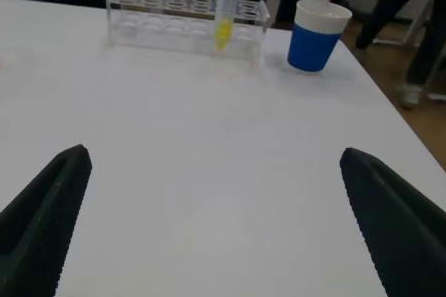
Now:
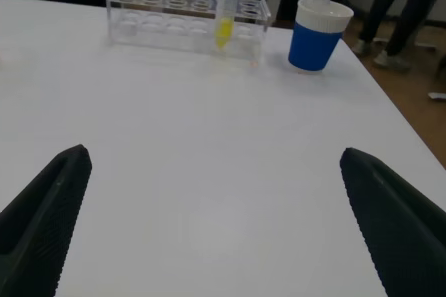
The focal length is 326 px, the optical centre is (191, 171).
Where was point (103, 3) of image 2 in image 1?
[103, 4]
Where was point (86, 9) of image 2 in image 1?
[86, 10]
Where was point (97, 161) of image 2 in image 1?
[97, 161]
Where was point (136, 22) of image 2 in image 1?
[136, 23]
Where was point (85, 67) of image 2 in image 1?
[85, 68]
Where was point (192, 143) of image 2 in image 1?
[192, 143]
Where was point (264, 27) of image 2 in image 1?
[263, 28]
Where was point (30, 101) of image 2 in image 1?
[31, 102]
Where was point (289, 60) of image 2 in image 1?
[288, 61]
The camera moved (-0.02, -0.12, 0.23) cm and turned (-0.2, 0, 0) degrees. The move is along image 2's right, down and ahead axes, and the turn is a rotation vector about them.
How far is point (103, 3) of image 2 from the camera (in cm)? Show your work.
Match in image 1: (103, 4)
Lens distortion: small
With the camera's turn undone = (103, 4) rotated by (0.2, 0, 0) degrees = (103, 3)
Disparity in x = 103 - 103 = 0 px, too small to triangulate
Depth by eye ~ 92.5 cm
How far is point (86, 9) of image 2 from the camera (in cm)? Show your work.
Match in image 1: (86, 10)
Lens distortion: small
With the camera's turn undone = (86, 10) rotated by (0.2, 0, 0) degrees = (86, 9)
Disparity in x = 86 - 86 = 0 px, too small to triangulate
Depth by eye ~ 60.5 cm
